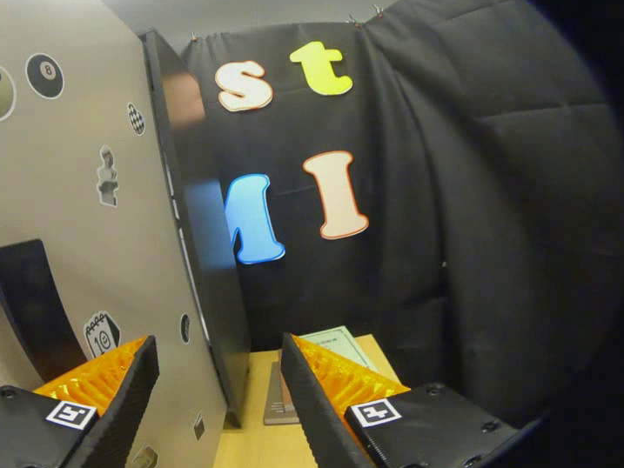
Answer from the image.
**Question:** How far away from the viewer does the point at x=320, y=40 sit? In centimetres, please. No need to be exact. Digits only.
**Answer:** 59

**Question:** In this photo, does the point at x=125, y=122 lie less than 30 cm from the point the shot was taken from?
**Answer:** yes

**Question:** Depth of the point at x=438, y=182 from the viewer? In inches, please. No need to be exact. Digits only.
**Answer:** 23

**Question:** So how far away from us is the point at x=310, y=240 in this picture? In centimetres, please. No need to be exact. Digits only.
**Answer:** 63

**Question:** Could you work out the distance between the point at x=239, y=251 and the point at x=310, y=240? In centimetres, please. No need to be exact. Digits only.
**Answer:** 16

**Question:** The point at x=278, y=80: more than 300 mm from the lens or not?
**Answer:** yes

